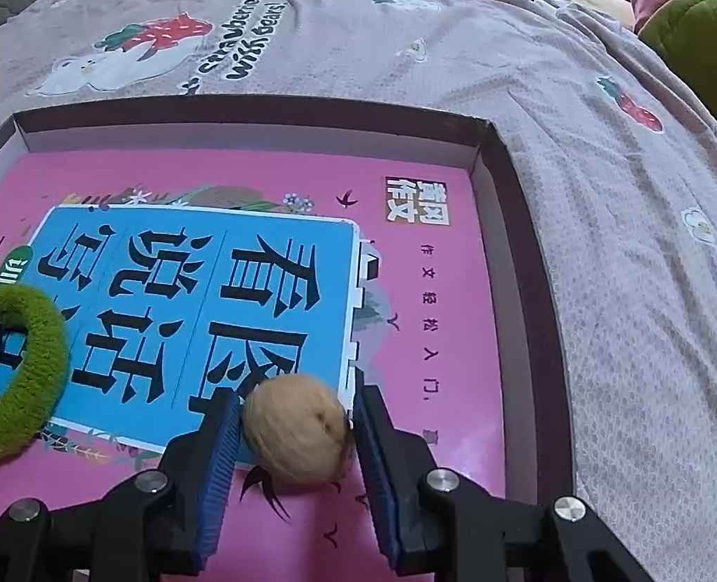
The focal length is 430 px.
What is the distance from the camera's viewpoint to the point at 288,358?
0.154 m

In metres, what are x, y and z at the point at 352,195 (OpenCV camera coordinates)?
(-0.002, -0.046, 0.206)

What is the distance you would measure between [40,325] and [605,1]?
123.9 centimetres

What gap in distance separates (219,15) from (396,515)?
1.488 feet

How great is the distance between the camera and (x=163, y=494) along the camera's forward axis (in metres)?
0.069

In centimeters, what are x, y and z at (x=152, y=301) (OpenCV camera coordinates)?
(-8.4, 0.4, 16.2)

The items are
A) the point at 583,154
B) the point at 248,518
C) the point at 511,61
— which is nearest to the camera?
the point at 248,518

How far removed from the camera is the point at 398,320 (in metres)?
0.167

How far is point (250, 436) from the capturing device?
11.8 centimetres

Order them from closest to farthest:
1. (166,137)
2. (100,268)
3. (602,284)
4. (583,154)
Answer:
1. (100,268)
2. (602,284)
3. (166,137)
4. (583,154)

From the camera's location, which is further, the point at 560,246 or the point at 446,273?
the point at 560,246

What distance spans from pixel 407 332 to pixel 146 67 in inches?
11.82

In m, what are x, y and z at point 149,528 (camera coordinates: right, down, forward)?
(-0.036, 0.044, 0.062)

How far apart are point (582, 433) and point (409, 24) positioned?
0.381 m

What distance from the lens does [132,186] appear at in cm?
20.2

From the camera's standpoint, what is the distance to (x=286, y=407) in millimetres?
118

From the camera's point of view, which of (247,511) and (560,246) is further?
(560,246)

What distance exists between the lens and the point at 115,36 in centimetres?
32.7

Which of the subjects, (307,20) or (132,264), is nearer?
(132,264)

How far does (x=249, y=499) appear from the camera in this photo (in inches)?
4.82

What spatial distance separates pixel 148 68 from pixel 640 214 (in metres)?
0.376

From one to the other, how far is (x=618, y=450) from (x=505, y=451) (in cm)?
5.5

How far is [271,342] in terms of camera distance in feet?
0.516
